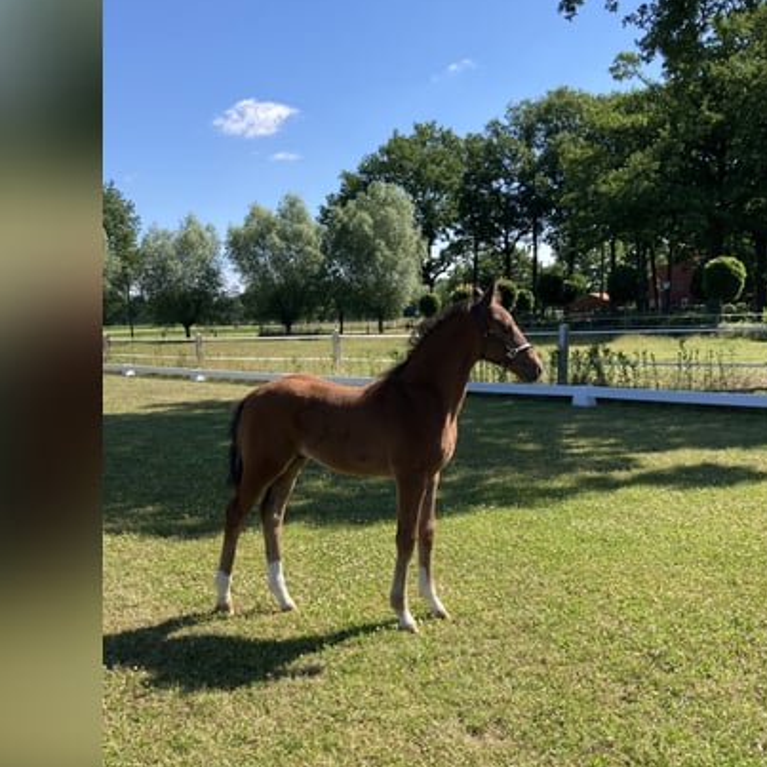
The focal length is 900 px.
The depth of the horse at pixel (370, 440) is 373 cm.
